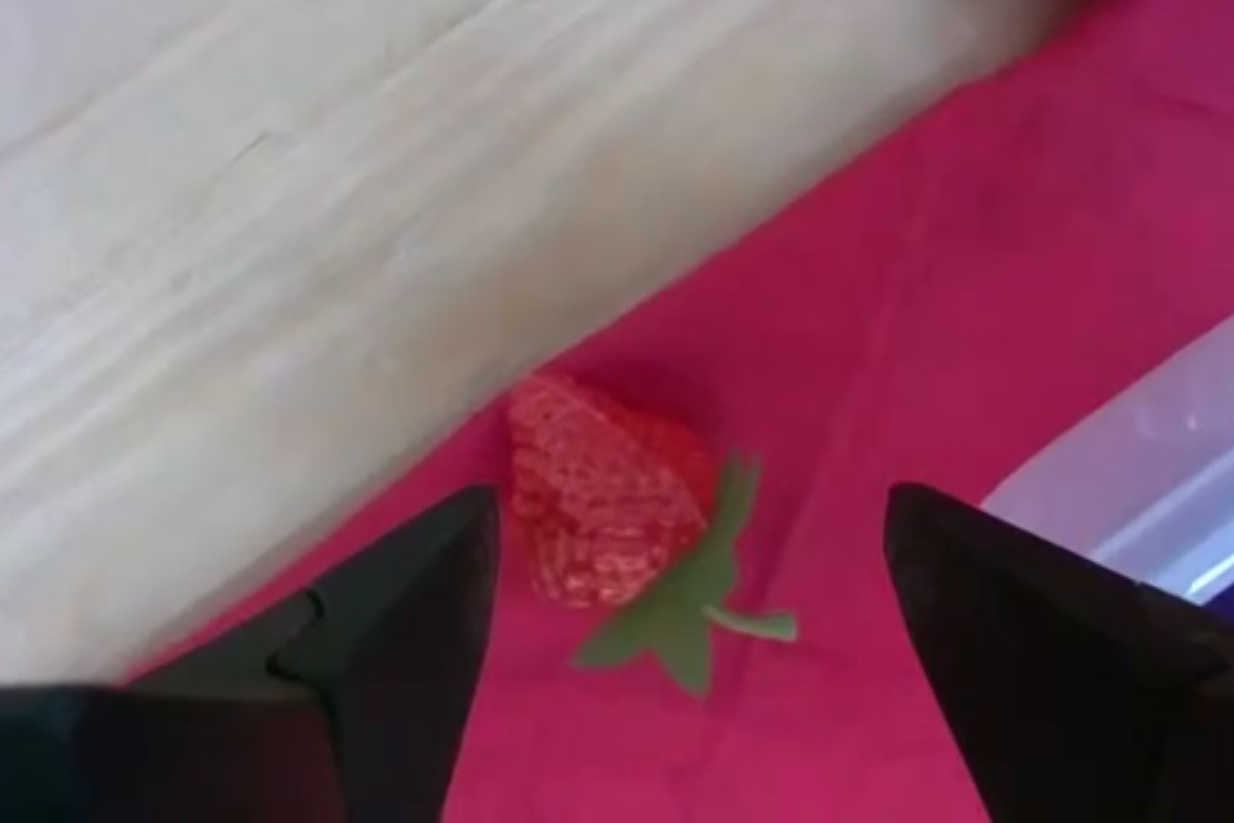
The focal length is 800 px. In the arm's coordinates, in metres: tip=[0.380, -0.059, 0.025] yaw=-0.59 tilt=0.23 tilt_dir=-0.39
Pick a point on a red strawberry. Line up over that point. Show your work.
Red strawberry: pixel (609, 491)
Where the gripper would land: (691, 511)
Error right in the picture ≈ -0.012 m
Error up in the picture ≈ 0.003 m
Picture right, in the arm's axes = (cos(yaw), sin(yaw)) = (cos(-0.59), sin(-0.59)) = (0.831, -0.556)
Picture up, in the arm's axes = (-sin(yaw), cos(yaw)) = (0.556, 0.831)
Move = error right · picture right + error up · picture up = -0.012 · (0.831, -0.556) + 0.003 · (0.556, 0.831) = (-0.008, 0.009) m
Goal = tip + move = (0.380, -0.059) + (-0.008, 0.009) = (0.372, -0.050) m
Distance to move = √((-0.008)² + 0.009²) = 0.012 m
Lined up before moving (within 0.02 m)? 0.012 < 0.02, so yes
